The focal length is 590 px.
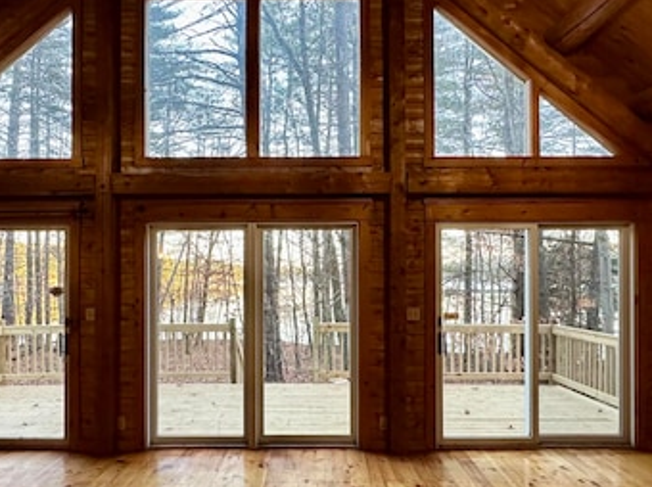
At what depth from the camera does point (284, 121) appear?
530 cm

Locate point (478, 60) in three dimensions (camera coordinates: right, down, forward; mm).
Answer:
(1331, -1629, 5434)

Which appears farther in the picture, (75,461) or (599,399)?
(599,399)

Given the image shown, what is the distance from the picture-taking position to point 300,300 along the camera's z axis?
5.30m

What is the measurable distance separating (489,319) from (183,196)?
3.01 meters

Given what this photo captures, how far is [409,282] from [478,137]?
56.7 inches

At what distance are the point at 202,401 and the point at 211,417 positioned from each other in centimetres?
16

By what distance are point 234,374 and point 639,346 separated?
3532 millimetres

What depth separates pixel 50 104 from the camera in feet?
16.9

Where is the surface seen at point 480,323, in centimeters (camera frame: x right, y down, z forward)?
(140, 73, 564)

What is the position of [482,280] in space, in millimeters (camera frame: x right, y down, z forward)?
(1382, 337, 5512)

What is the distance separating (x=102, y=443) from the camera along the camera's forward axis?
16.2 feet

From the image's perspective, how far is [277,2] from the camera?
17.6 ft

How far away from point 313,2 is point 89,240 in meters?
2.93

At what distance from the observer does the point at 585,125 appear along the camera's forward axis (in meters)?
5.43

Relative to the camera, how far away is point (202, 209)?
5124 mm

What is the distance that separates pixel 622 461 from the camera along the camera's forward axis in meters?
5.09

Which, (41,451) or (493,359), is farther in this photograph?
(493,359)

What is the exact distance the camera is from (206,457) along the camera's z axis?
16.1 ft

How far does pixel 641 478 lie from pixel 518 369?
4.59ft
